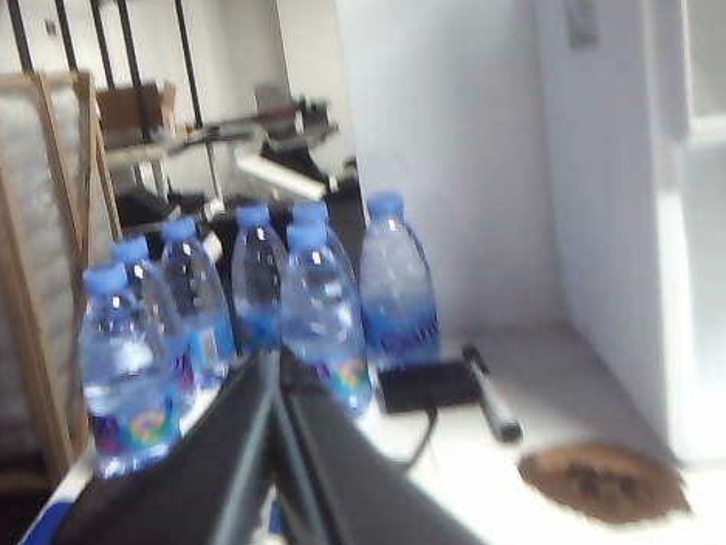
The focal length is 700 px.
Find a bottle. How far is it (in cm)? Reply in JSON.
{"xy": [124, 373], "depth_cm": 52.7}
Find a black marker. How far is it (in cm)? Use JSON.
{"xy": [506, 428], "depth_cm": 51.1}
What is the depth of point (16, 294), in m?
1.841
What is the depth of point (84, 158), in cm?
225.3
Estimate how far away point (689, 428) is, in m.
0.443
